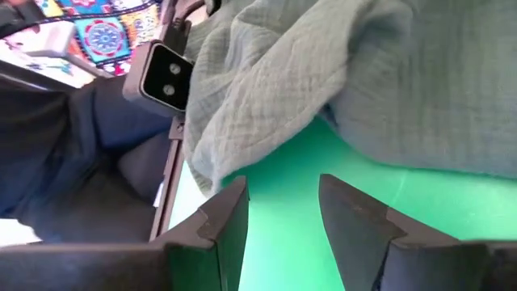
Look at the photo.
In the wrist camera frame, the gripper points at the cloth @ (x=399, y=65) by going up.
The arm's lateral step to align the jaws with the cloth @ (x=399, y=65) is 6.1 centimeters to the right.
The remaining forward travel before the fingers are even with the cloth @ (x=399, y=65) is 4.1 centimeters.
